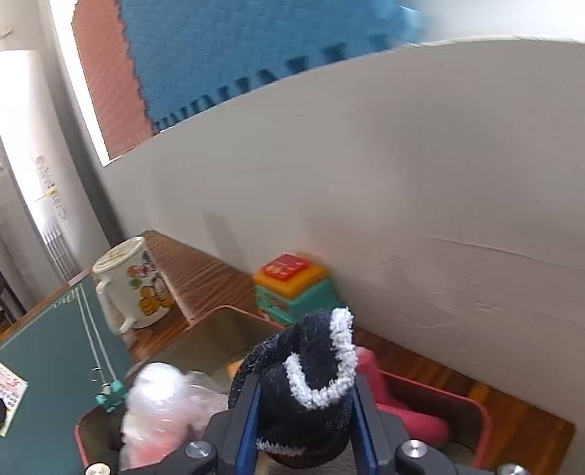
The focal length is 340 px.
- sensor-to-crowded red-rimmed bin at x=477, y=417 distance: 13.2 centimetres
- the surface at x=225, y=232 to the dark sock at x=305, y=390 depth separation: 36.8 centimetres
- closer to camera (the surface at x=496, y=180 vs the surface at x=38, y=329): the surface at x=496, y=180
